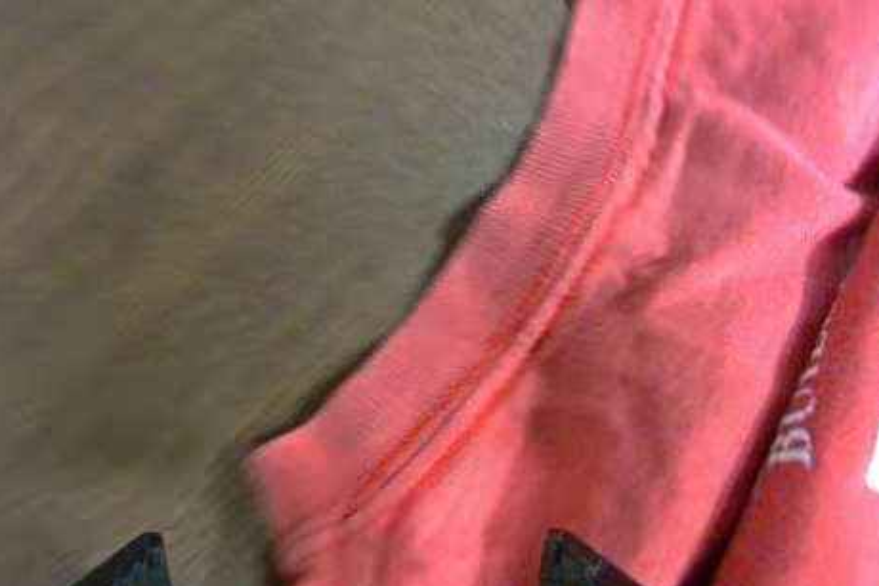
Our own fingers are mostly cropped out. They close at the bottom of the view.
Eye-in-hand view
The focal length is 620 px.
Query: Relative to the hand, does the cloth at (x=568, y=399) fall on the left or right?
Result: right
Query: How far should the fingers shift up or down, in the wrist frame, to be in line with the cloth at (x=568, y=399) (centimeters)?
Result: up by 0.6
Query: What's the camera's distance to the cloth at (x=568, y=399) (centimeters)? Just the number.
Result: 12.7
